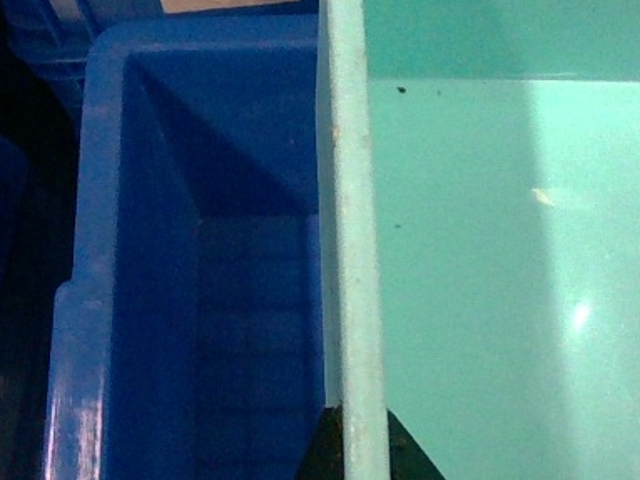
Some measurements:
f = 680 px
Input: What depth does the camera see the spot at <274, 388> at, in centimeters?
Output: 43.3
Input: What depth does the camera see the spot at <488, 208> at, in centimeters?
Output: 17.4
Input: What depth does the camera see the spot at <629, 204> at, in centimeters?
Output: 17.9
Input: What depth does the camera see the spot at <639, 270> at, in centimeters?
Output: 17.4
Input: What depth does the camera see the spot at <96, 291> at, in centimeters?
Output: 24.6
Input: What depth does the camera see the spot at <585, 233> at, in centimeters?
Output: 17.5
